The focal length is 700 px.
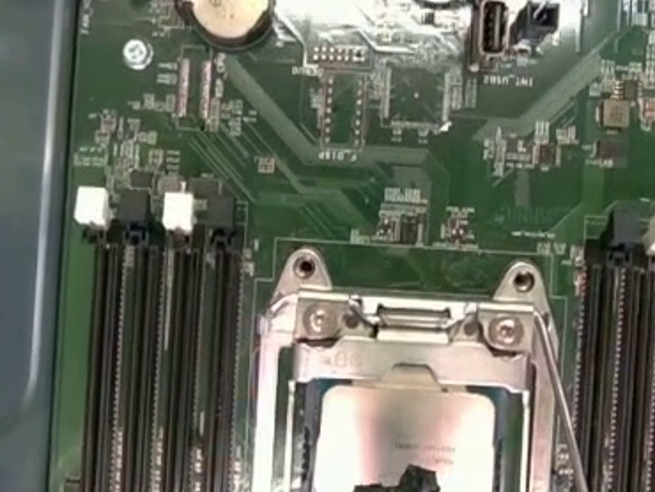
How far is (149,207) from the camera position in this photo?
169 millimetres

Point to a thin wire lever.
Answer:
[576,453]

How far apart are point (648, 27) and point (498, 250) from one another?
0.231ft

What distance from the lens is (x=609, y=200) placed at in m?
0.180

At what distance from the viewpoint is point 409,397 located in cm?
17.4

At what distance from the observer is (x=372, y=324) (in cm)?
17.6

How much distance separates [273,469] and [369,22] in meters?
0.117

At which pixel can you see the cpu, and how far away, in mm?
[349, 438], 175 mm

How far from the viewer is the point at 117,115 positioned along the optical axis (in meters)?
0.182

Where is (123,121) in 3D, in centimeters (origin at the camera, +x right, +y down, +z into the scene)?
(-5.3, -3.2, 18.2)

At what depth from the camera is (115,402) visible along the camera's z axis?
183mm

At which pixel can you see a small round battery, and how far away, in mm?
[229,2], 175 mm

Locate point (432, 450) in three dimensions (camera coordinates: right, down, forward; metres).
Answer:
(0.026, 0.050, 0.174)

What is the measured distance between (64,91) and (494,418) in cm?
13.7

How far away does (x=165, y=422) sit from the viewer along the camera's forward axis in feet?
0.595

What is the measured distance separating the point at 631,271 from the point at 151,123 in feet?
0.421

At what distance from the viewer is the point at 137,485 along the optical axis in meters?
0.182
